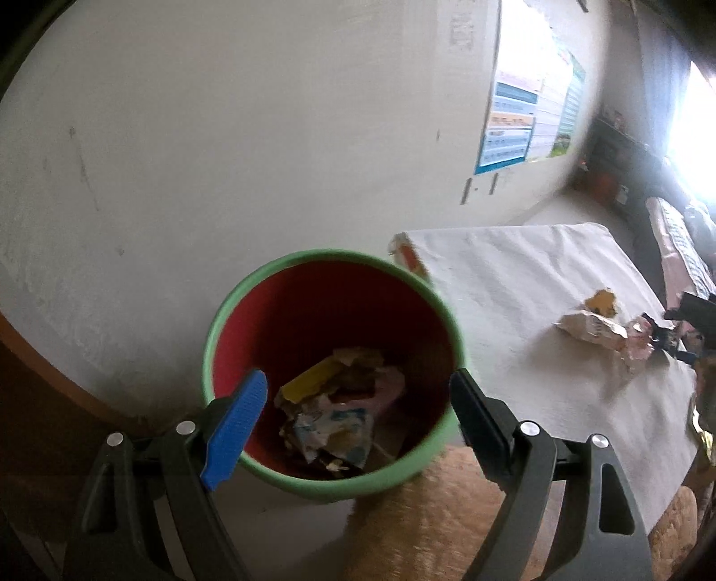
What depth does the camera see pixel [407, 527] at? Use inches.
4.9in
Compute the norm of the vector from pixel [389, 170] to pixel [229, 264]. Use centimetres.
32.3cm
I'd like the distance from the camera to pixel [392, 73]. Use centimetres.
31.7cm
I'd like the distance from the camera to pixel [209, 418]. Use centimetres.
7.4cm
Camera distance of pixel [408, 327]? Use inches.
12.1in
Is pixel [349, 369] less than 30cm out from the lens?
nope
